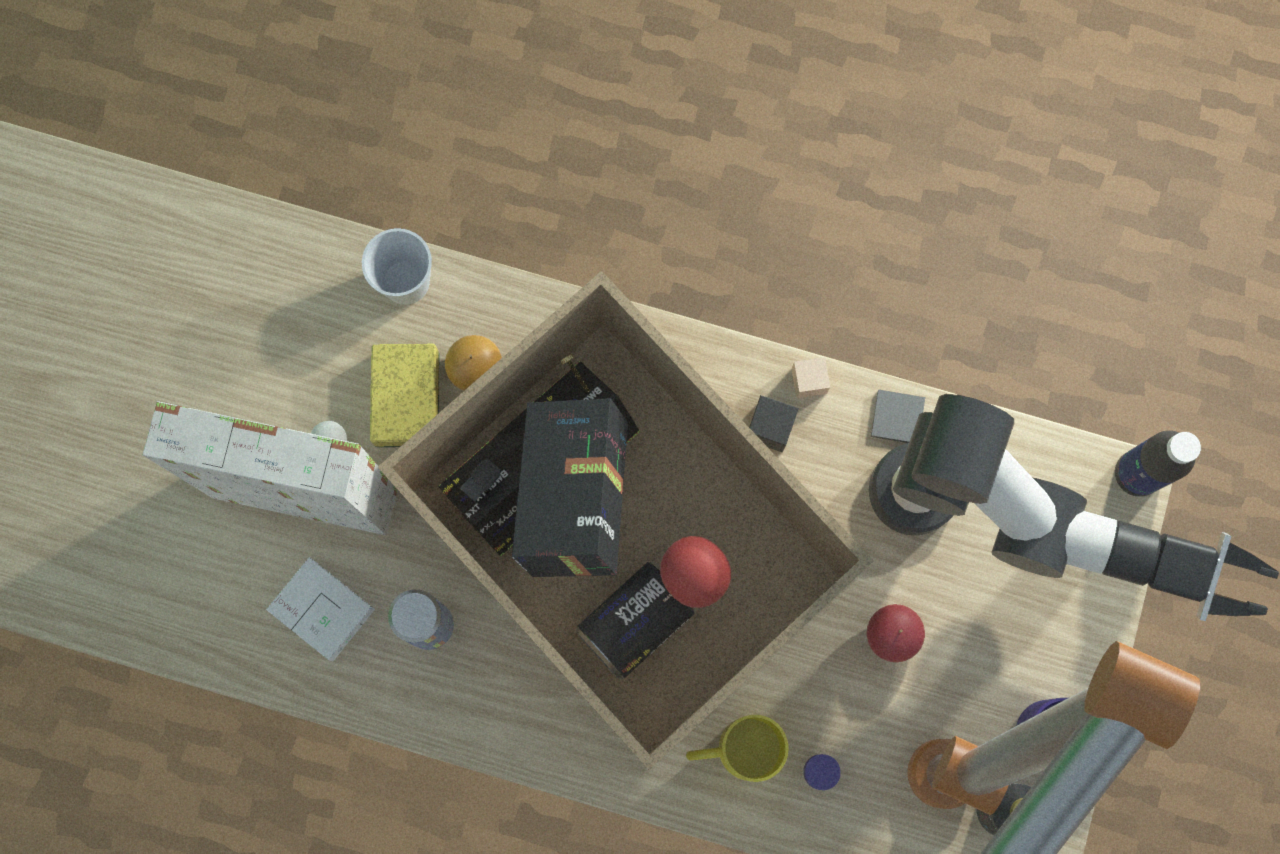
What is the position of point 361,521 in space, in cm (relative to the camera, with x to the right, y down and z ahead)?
(-28.7, 9.7, 180.2)

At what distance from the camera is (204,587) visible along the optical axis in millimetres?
1883

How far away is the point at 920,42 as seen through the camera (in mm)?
2938

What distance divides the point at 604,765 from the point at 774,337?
1142 millimetres

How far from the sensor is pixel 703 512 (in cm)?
189.7

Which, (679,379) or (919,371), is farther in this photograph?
(919,371)

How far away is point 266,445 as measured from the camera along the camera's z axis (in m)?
1.63

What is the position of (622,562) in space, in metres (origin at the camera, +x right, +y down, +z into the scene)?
(-0.019, 0.146, 1.887)

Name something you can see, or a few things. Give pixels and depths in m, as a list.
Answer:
- cup (398, 265): 1.946 m
- mug (749, 748): 1.850 m

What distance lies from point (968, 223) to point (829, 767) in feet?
4.28

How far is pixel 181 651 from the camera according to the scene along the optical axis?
187.0 cm

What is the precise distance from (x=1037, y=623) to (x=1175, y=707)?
69.7cm

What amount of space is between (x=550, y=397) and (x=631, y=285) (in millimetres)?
1032

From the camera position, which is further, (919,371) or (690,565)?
(919,371)

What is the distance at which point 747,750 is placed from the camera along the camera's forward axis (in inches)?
72.81

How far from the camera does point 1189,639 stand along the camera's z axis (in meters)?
2.75

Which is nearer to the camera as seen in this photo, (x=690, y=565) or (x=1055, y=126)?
(x=690, y=565)

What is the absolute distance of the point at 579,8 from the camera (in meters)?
2.95
